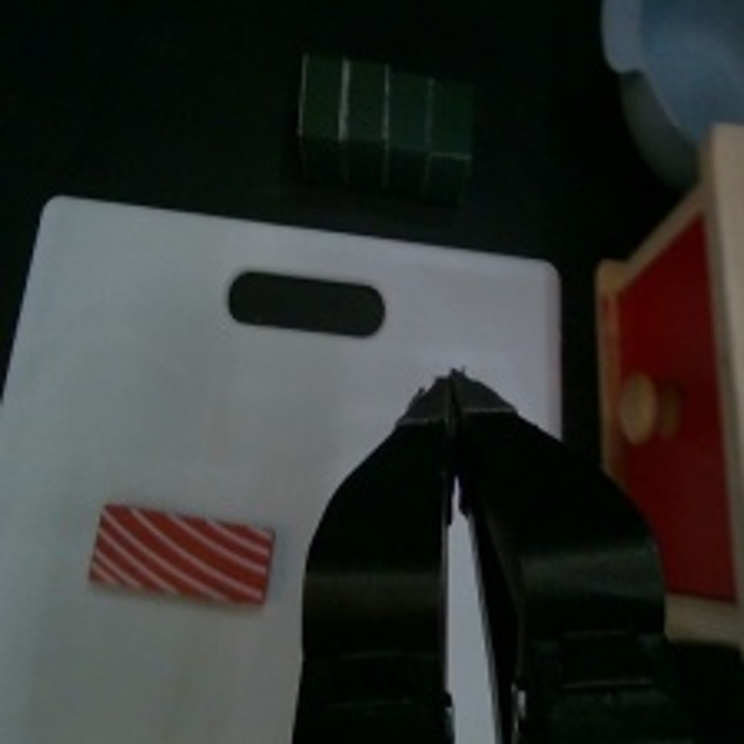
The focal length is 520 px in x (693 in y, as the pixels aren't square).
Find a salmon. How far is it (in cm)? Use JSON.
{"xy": [187, 556], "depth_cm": 21.8}
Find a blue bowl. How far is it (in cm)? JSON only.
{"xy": [732, 31], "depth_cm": 28.5}
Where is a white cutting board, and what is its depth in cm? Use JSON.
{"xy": [200, 350], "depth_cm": 24.8}
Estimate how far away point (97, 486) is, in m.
0.23
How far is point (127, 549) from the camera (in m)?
0.22
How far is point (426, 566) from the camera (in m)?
0.07
